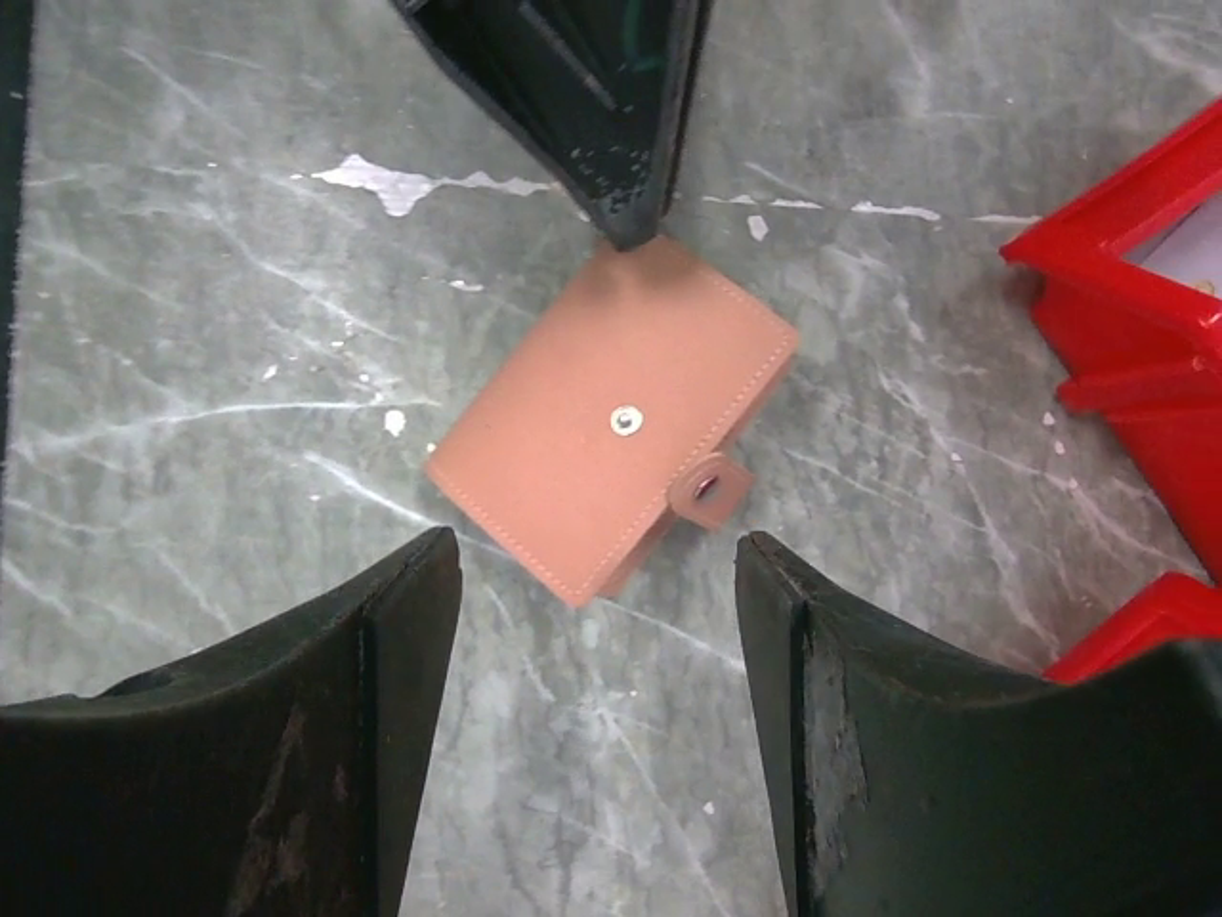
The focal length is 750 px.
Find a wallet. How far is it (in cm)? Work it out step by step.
Pixel: (596, 438)
Edge pixels: (518, 560), (740, 288)
Size in the image = √((740 − 518)² + (560 − 288)²) = 351 px
Actual size ≈ 10.4 cm
Distance = focal length × actual size ÷ size in the image = 750 × 10.4 ÷ 351 = 22.2 cm
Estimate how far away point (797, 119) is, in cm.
26.0
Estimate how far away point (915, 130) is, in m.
0.260
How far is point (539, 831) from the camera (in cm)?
25.8
